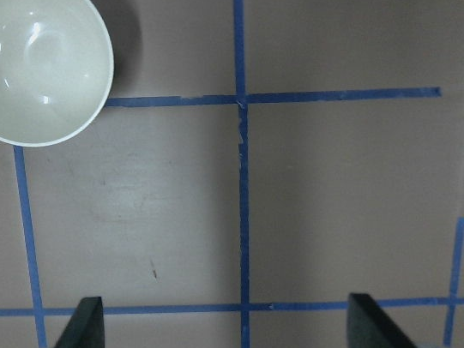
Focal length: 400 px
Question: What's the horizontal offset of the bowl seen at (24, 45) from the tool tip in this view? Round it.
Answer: 19 cm to the left

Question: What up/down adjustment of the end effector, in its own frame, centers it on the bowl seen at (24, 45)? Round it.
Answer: 15 cm up

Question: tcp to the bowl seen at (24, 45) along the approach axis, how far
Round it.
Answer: about 26 cm

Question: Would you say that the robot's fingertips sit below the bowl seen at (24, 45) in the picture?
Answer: yes

